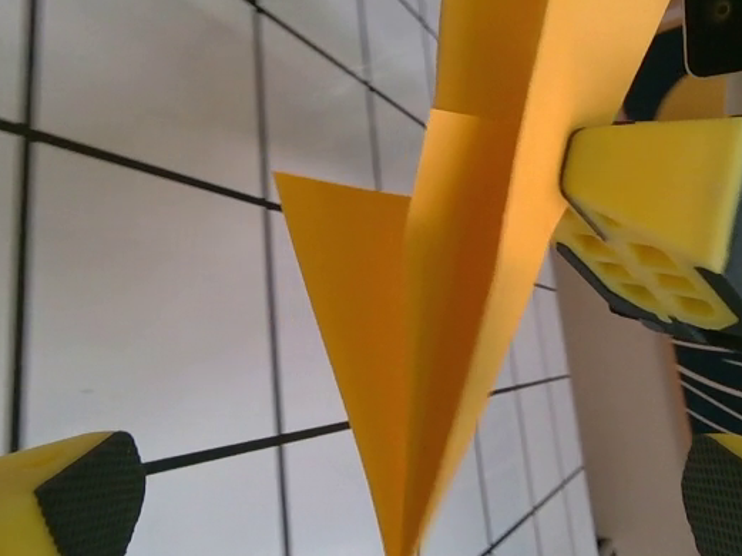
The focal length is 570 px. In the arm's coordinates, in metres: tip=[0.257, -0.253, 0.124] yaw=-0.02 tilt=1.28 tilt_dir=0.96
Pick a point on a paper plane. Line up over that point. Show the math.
Paper plane: at (443, 337)
Where the gripper would land: (19, 482)
Gap right in the picture ≈ 0.006 m
Gap up in the picture ≈ 0.023 m
Picture right, in the arm's axes = (cos(yaw), sin(yaw)) = (cos(-0.02), sin(-0.02)) = (1.000, -0.020)
Picture up, in the arm's axes = (-sin(yaw), cos(yaw)) = (0.020, 1.000)
Move = gap right · picture right + gap up · picture up = 0.006 · (1.000, -0.020) + 0.023 · (0.020, 1.000) = (0.006, 0.023) m
Target = tip + move = (0.257, -0.253) + (0.006, 0.023) = (0.263, -0.230) m
Length of the move = √(0.006² + 0.023²) = 0.024 m
Lined up already (within 0.02 m)? 0.024 ≥ 0.02, so no
